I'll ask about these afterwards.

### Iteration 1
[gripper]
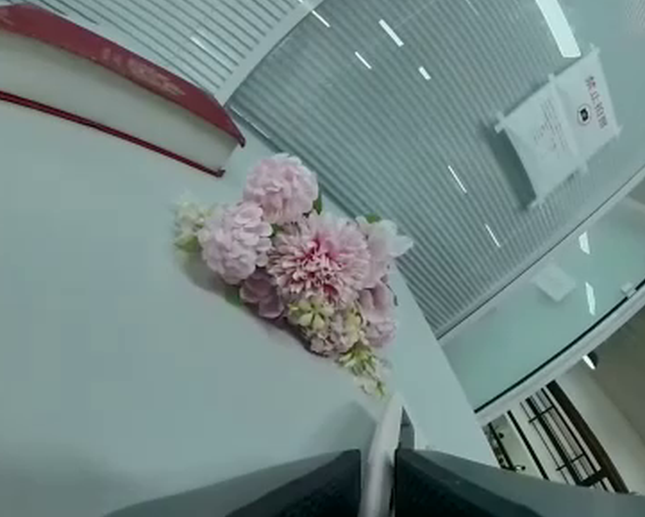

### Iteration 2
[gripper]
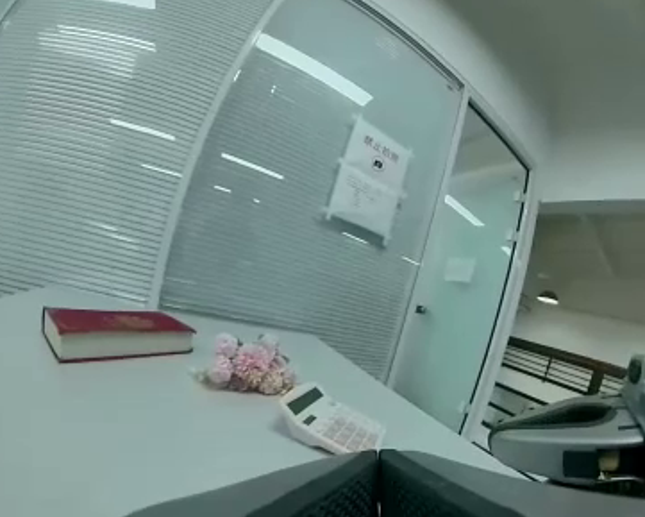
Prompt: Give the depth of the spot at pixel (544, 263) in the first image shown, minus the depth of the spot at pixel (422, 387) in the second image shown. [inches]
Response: -47.3 in

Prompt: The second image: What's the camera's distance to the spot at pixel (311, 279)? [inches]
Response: about 45.5 in

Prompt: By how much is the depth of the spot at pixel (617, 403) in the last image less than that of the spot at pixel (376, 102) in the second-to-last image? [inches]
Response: 22.6 in

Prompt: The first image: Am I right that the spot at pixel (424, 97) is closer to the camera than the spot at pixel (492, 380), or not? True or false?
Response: true

